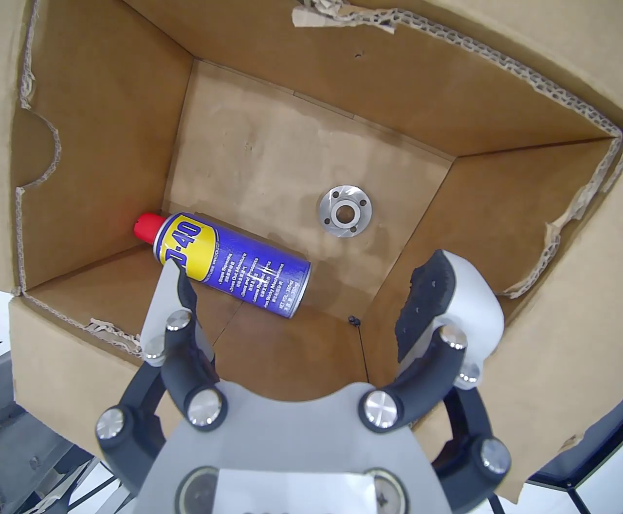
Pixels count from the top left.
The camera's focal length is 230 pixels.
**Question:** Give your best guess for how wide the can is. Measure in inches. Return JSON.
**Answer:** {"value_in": 2.4}

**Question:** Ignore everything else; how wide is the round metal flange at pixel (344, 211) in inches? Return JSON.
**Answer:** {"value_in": 2.2}

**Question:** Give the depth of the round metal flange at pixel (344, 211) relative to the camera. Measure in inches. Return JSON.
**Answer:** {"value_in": 9.9}

